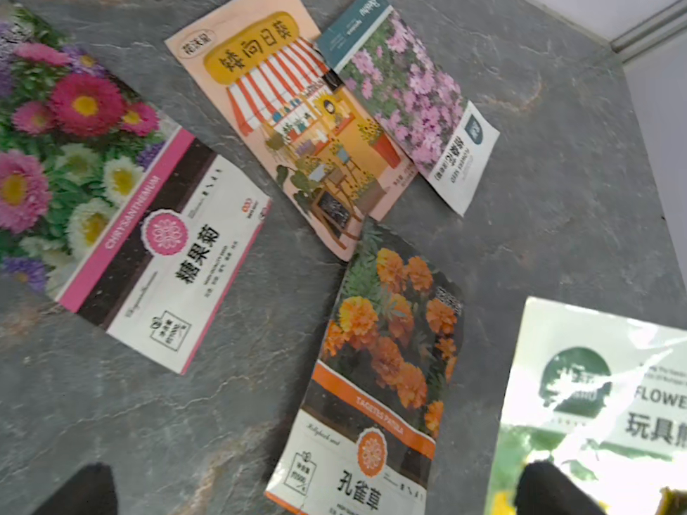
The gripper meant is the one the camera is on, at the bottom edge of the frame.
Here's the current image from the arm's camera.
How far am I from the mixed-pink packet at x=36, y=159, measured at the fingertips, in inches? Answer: 8 inches
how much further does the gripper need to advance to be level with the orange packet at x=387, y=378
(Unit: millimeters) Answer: 163 millimeters
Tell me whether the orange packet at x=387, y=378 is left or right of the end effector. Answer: right
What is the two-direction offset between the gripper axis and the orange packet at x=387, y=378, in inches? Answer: right 2 inches, down 5 inches
